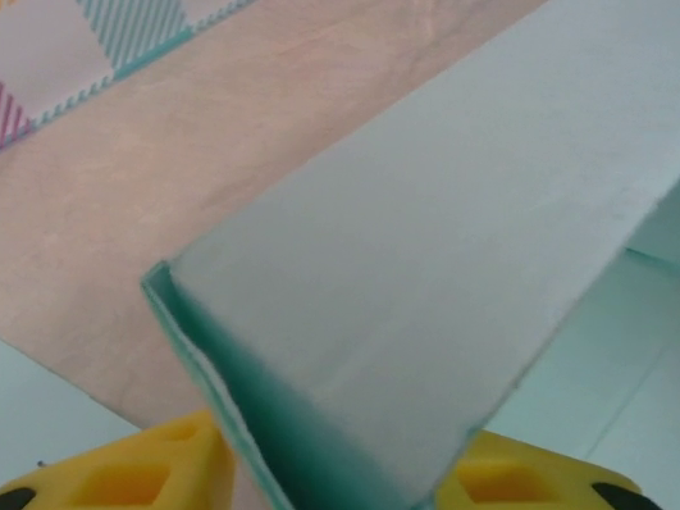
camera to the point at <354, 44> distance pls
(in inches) 16.3in
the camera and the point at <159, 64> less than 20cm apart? no
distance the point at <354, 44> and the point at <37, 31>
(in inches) 10.3in
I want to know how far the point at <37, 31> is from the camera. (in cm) 39.0cm
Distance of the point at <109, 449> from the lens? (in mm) 72mm
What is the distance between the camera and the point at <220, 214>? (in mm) 322mm
